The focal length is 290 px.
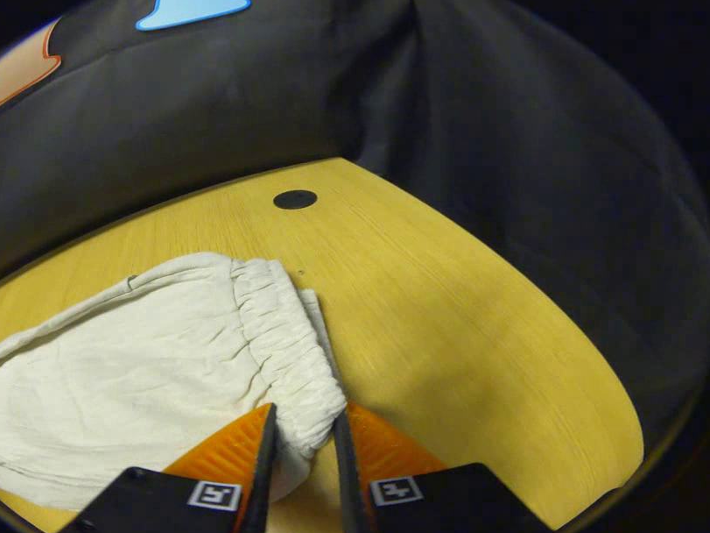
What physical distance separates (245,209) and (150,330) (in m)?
0.204

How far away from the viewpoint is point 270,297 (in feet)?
0.557

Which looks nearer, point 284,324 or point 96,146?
point 284,324

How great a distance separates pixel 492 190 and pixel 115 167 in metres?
0.674

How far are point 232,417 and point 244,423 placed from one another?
0.028 m

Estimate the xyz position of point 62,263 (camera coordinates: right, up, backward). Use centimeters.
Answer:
(-39.5, 2.0, -22.6)

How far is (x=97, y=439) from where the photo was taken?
80mm

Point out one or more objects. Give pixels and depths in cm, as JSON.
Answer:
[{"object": "trousers", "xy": [108, 400], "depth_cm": 10.5}]

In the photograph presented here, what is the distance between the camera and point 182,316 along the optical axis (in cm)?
16.1

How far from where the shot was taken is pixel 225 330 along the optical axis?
0.508ft

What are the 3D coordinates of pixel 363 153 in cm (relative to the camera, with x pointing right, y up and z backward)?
(2.4, 23.5, -48.1)

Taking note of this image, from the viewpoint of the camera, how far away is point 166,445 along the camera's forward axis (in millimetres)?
92

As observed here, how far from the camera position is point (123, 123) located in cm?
21.6

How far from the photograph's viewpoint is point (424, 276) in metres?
0.232

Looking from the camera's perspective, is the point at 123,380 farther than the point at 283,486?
Yes

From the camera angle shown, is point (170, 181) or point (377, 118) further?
point (377, 118)

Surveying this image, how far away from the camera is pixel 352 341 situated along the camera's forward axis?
0.585ft

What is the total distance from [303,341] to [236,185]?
1.037 ft
